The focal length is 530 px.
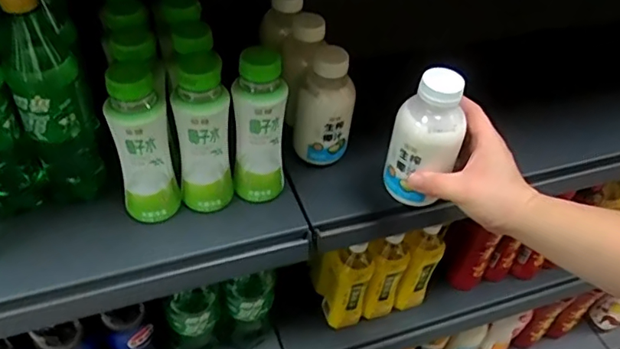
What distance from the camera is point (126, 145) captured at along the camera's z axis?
50.3cm

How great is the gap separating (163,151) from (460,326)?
717mm

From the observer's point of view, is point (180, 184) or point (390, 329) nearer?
point (180, 184)

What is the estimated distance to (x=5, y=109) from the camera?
0.48 metres

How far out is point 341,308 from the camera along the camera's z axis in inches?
35.13

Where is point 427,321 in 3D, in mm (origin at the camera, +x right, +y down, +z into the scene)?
(218, 273, 987)

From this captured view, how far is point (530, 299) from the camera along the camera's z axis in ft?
3.33

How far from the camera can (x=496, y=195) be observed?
0.51m

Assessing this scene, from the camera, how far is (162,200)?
0.57m

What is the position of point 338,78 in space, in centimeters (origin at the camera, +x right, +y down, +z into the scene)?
(3.2, -10.6, 58.9)

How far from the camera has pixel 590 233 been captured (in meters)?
0.47

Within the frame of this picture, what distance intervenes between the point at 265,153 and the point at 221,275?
150mm

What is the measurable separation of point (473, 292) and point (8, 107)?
2.758 ft

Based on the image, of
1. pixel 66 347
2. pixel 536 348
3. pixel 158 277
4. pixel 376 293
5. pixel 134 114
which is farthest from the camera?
pixel 536 348

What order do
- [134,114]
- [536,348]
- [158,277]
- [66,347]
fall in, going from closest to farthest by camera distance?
[134,114], [158,277], [66,347], [536,348]

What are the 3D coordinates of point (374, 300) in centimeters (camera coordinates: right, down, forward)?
(11.0, 21.4, 90.3)

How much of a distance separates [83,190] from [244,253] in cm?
18.7

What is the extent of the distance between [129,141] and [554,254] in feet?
1.36

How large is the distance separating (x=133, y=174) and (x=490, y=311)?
2.482 ft

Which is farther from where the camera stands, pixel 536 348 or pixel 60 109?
pixel 536 348

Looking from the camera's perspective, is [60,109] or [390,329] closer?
[60,109]

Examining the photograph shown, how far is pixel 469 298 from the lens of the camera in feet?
3.32

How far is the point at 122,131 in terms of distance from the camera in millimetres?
489
